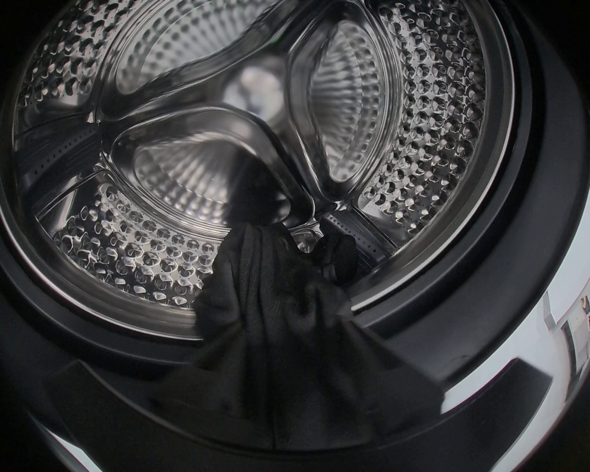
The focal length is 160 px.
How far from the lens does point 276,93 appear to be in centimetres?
17.1

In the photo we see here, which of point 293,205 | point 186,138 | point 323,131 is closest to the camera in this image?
point 186,138

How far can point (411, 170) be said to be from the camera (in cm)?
22.1

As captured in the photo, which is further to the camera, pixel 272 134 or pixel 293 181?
pixel 293 181

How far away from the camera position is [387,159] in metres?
0.260

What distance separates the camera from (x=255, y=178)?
255 millimetres

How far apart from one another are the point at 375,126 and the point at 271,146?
0.663 ft

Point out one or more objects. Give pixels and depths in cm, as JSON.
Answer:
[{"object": "perforated drum", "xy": [183, 122], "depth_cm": 16.6}]

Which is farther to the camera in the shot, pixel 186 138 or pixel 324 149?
pixel 324 149

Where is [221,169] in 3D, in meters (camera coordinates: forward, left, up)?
(0.230, 0.117, 0.106)

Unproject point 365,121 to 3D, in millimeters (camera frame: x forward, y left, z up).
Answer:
(242, -131, 213)

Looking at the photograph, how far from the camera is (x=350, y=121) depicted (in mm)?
238

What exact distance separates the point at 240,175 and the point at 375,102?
0.275 metres

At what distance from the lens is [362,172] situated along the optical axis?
297 mm

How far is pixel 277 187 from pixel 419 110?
0.285 metres

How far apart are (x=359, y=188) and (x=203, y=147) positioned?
29.4 cm

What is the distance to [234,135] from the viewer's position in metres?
0.201

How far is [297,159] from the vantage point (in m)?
0.246
